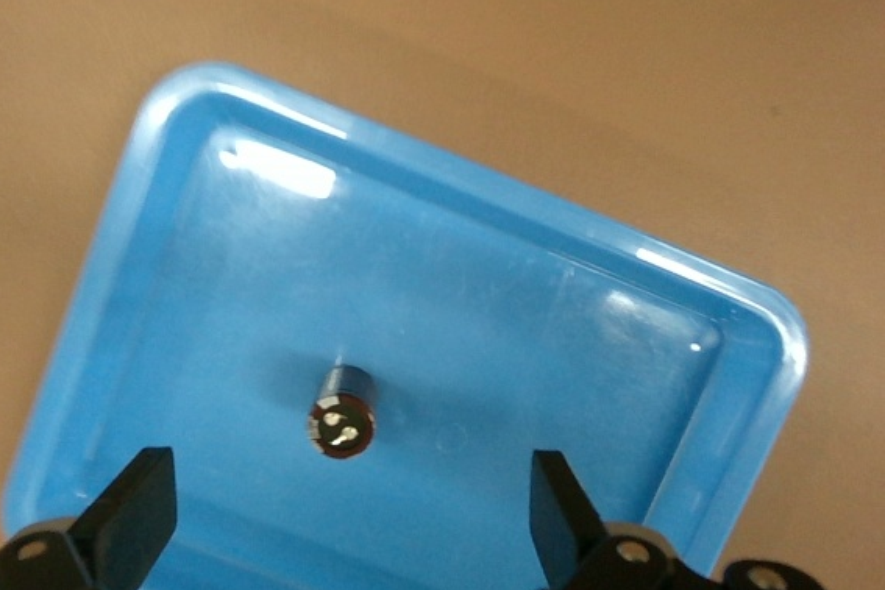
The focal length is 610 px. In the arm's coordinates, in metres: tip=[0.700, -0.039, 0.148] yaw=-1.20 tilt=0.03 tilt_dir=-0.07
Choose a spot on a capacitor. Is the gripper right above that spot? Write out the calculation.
Capacitor: at (342, 411)
Spot straight below the gripper: (366, 360)
Offset right in the image ~ -0.010 m
Offset up in the image ~ -0.011 m
Image right, in the arm's axes = (cos(yaw), sin(yaw)) = (cos(-1.20), sin(-1.20)) = (0.362, -0.932)
Image up, in the arm's axes = (-sin(yaw), cos(yaw)) = (0.932, 0.362)
Move = offset right * image right + offset up * image up = -0.010 * (0.362, -0.932) + (-0.011) * (0.932, 0.362) = (-0.014, 0.005) m
New position = tip + move = (0.700, -0.039) + (-0.014, 0.005) = (0.686, -0.034) m
Distance to move = sqrt((-0.014)**2 + 0.005**2) = 0.015 m
Lined up (within 0.02 m)? 0.015 < 0.02, so yes
